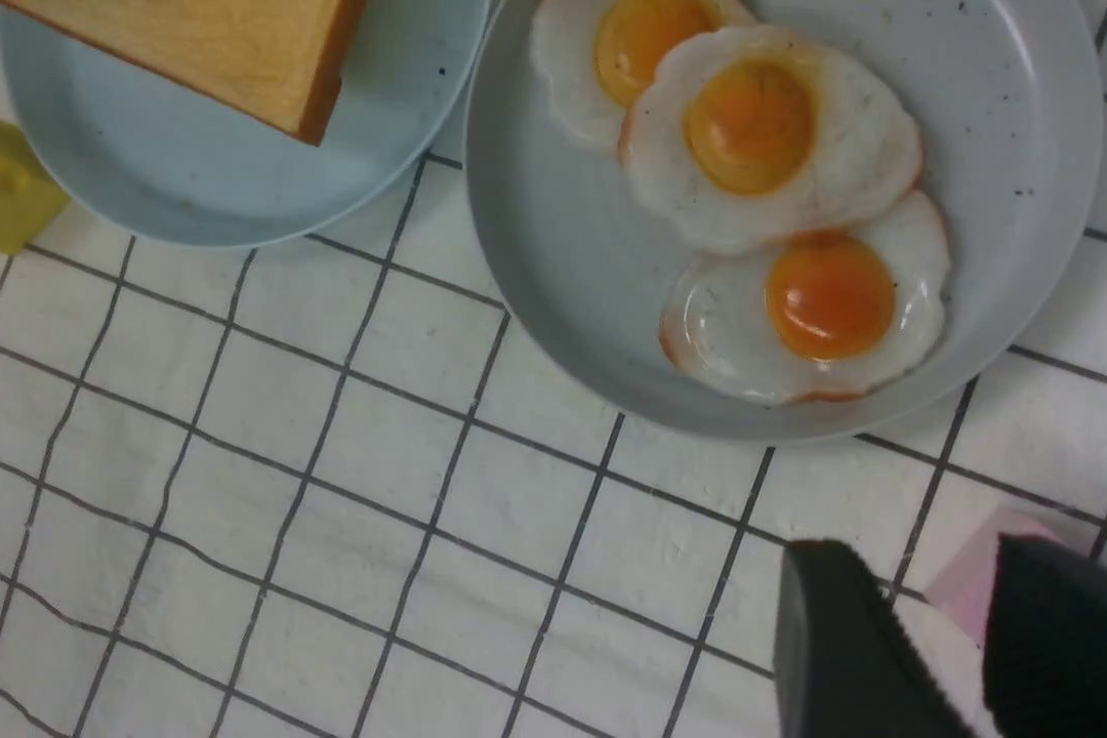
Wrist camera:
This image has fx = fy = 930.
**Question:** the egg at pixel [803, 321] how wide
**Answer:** 5.2 cm, roughly.

